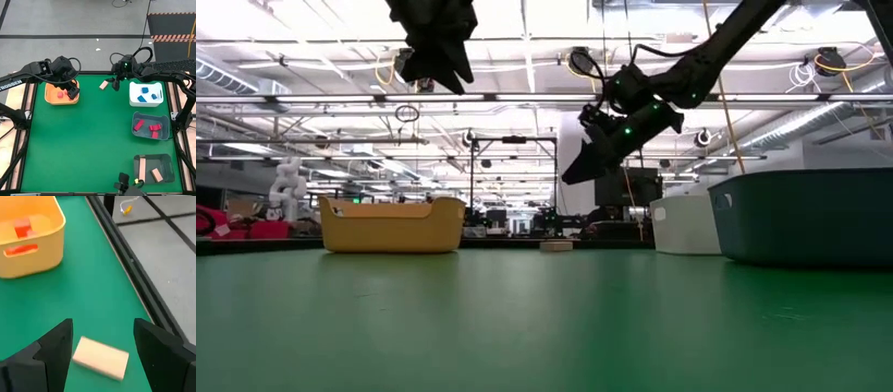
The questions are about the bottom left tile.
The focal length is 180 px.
Prompt: Test: the tan block located at <100, 358> width greater than 70 millimeters?
A. Yes B. No
Response: B. No

Prompt: How long is the tan block located at <100, 358> physically?
A. 61 millimeters B. 116 millimeters
Response: A. 61 millimeters

